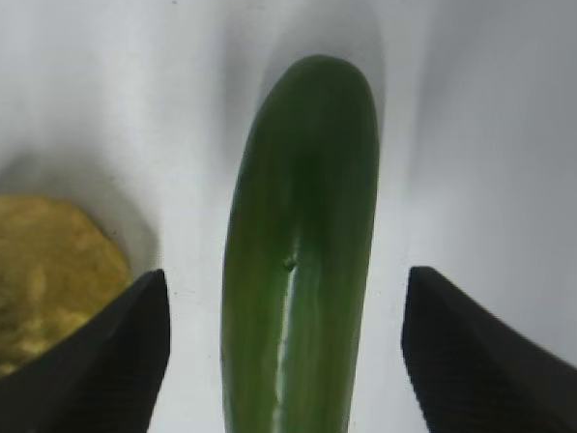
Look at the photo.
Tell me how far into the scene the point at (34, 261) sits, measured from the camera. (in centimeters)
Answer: 14.3 cm
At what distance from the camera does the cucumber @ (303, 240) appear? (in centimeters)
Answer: 13.4 cm
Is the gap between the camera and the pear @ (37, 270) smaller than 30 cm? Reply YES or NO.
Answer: YES
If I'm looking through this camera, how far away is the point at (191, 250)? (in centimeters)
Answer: 18.6 cm
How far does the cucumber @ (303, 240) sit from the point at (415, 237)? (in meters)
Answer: 0.056 m
